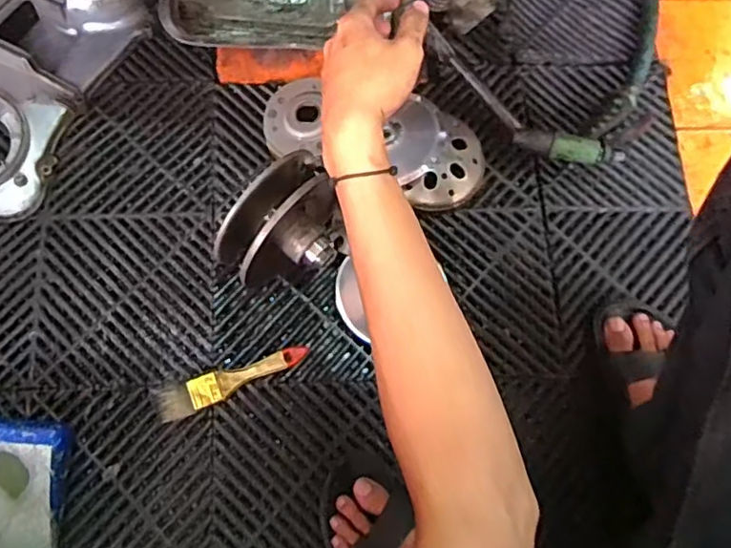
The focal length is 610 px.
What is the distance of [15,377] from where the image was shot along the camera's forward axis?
636 millimetres

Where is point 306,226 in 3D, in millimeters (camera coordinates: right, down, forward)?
(-63, -50, 628)

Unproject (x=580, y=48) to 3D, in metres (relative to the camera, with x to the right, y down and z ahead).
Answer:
(0.279, -0.300, 0.833)

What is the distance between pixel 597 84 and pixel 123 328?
2.192 ft

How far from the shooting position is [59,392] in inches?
25.35

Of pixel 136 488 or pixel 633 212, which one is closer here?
pixel 136 488

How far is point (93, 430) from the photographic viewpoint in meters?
0.643

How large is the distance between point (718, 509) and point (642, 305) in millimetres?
354

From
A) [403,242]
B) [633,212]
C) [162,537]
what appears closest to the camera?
[403,242]

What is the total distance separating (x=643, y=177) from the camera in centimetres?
80.5

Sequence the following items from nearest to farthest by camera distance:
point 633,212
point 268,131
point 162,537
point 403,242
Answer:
1. point 403,242
2. point 162,537
3. point 268,131
4. point 633,212

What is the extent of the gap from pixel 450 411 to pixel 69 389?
462mm

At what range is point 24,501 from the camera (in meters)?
0.613

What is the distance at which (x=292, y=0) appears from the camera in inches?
30.97

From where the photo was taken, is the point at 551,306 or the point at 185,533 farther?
the point at 551,306

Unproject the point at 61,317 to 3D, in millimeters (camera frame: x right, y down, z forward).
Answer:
(-349, 50, 661)

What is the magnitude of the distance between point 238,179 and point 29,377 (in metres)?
0.330

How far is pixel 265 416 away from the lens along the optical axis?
2.224ft

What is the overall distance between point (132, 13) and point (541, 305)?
24.58 inches

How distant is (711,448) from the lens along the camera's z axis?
17.58 inches

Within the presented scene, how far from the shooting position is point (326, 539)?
646 millimetres

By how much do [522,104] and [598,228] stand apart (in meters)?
0.184

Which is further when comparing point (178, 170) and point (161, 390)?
point (178, 170)
